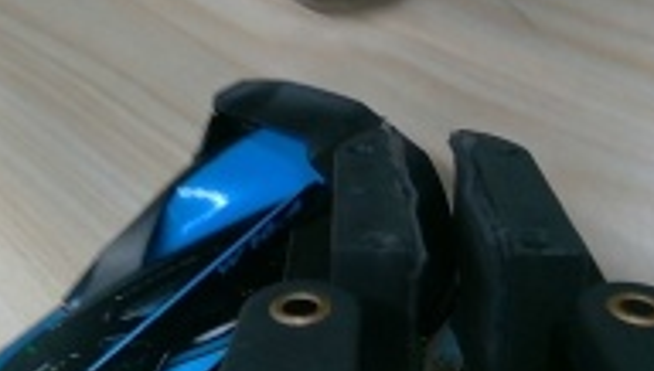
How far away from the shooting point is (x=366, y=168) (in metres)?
0.09

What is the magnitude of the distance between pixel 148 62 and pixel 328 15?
0.170 ft

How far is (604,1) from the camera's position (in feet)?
0.54

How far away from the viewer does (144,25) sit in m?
0.21

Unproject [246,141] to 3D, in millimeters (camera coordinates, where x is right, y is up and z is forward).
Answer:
(-12, 7, 116)

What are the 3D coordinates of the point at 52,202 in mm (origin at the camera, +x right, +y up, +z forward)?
(-68, -4, 190)

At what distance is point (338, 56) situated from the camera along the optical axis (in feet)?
0.60

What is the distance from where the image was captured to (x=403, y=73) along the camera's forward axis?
0.17 m

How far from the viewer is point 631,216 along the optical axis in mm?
139

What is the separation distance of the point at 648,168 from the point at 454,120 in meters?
0.04

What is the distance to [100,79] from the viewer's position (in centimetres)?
20.6

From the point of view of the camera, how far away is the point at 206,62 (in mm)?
196

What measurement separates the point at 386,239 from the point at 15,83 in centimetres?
17.4

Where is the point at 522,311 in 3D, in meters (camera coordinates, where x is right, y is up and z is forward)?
(0.020, -0.013, 0.075)

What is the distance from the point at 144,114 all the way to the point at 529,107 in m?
0.10

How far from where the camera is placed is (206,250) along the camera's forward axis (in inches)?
4.05

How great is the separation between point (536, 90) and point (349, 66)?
0.05 meters
